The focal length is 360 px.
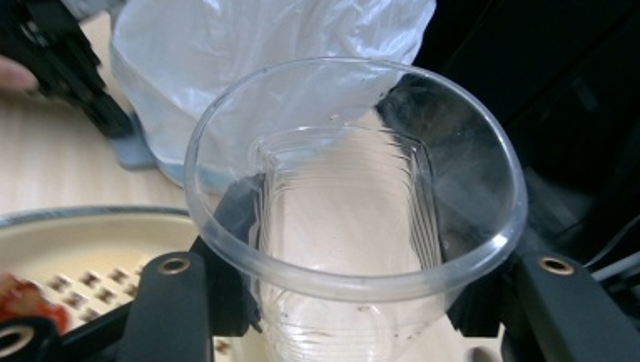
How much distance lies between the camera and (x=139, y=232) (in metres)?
0.187

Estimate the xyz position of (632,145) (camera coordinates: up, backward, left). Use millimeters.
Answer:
(157, -1650, -1391)

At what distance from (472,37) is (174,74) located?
1.482 m

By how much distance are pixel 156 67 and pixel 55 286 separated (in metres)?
0.156

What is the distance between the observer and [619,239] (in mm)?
1675

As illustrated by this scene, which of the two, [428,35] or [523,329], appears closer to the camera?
[523,329]

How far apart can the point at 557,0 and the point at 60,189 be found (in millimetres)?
1546

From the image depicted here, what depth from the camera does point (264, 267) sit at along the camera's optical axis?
0.208 ft

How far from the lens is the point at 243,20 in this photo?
22.0 cm

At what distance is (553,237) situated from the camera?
6.515 ft

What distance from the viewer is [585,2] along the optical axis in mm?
1234

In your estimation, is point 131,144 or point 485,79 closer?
point 131,144

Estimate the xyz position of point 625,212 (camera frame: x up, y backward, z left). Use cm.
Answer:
(-14.4, -168.0, -138.5)

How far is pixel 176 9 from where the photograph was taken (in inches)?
8.73

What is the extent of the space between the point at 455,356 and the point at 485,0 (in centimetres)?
141.5

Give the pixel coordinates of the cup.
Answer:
(348,229)

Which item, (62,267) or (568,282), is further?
(62,267)

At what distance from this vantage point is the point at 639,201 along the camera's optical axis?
5.365 feet
